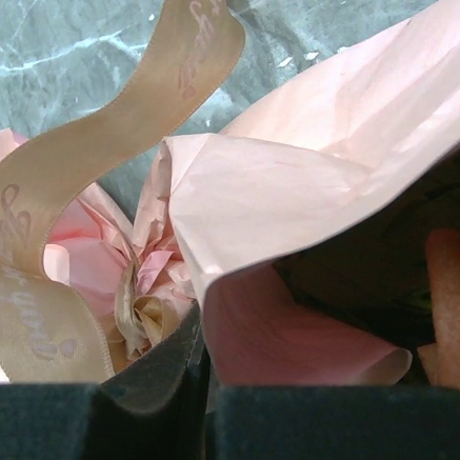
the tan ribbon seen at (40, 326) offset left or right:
Left: 0.046 m
